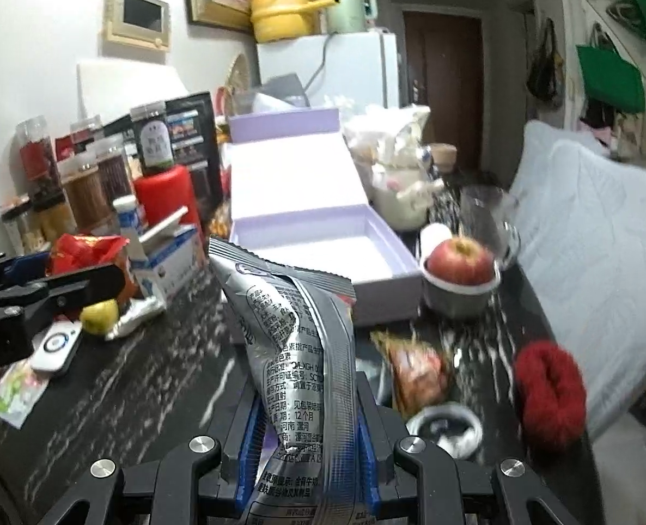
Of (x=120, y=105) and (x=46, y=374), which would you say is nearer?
(x=46, y=374)

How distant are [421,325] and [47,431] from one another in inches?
17.32

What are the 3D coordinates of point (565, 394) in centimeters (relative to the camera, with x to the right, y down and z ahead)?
(20.6, 10.4, 21.1)

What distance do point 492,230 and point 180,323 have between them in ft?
1.394

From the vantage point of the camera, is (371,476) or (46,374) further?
(46,374)

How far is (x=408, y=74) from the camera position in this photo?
133.14 inches

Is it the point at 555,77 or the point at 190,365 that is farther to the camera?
the point at 555,77

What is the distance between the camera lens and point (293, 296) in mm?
104

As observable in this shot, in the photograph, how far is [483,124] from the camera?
3.417 m

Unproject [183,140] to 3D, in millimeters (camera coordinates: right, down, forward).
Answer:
(-252, -229, 554)

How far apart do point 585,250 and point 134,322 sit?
0.669 m

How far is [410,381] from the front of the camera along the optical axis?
246mm

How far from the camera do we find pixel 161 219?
18.97 inches

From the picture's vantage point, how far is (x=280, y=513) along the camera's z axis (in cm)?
7.2

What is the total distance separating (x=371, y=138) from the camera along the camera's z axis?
62.2 cm

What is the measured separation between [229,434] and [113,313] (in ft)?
1.263

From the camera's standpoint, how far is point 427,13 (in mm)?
2927

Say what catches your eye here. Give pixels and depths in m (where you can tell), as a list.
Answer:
- brown snack pack (418, 366): 0.254 m
- red packet (86, 252): 0.142 m
- silver foil snack bag (298, 355): 0.092 m
- red fuzzy ring (549, 388)
- coiled cable (445, 429)
